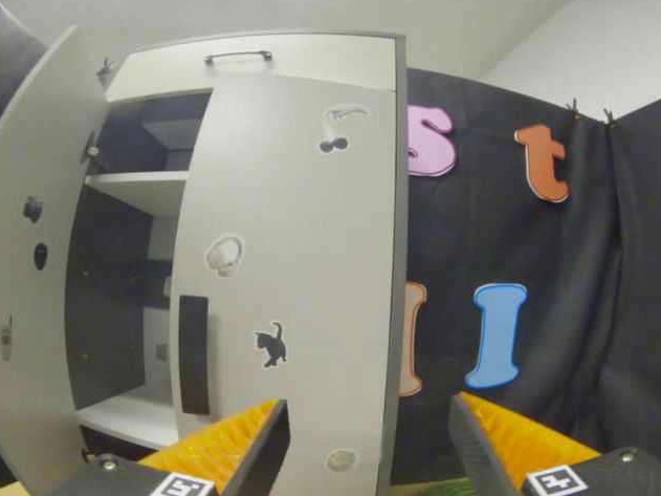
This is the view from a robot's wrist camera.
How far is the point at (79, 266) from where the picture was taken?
42.6 cm
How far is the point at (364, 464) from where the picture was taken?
34.3 cm
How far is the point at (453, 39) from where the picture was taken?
175.4 cm
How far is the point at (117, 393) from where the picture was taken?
51.6 cm
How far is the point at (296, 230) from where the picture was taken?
38.4 cm
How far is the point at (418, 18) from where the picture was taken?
160.5 cm
